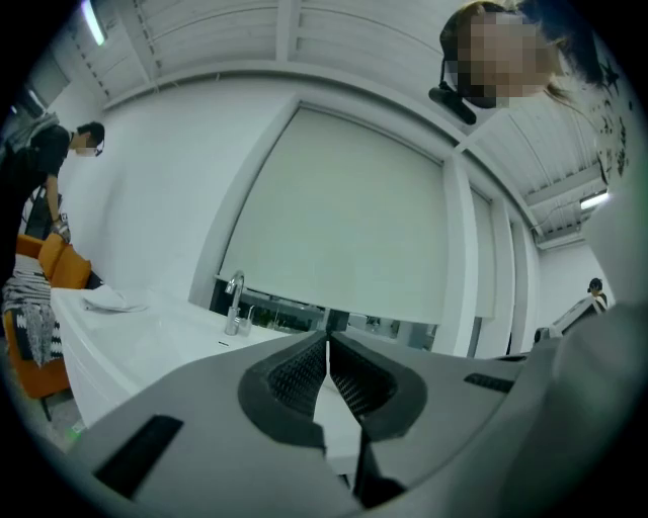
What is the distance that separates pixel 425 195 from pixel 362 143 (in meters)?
0.681

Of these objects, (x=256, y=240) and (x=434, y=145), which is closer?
(x=256, y=240)

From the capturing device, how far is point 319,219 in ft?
2.933

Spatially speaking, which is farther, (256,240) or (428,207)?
(428,207)

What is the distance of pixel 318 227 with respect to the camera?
885 millimetres

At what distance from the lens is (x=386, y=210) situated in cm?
98.7

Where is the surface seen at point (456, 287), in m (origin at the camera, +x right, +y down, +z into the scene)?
(0.964, 0.231, 0.902)

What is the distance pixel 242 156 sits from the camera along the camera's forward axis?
692mm

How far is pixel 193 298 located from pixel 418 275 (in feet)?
4.384

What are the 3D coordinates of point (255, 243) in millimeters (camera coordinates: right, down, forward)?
(-386, -74, 811)

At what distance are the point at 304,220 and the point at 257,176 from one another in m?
0.438

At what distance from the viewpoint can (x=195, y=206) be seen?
0.607 metres

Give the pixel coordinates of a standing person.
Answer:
(45,168)

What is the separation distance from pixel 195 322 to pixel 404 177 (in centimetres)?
159.8

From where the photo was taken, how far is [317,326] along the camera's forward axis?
4.472 feet

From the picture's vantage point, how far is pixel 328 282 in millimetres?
848

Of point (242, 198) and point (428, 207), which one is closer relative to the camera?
point (242, 198)

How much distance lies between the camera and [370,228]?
0.943 meters

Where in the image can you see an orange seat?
(49,272)
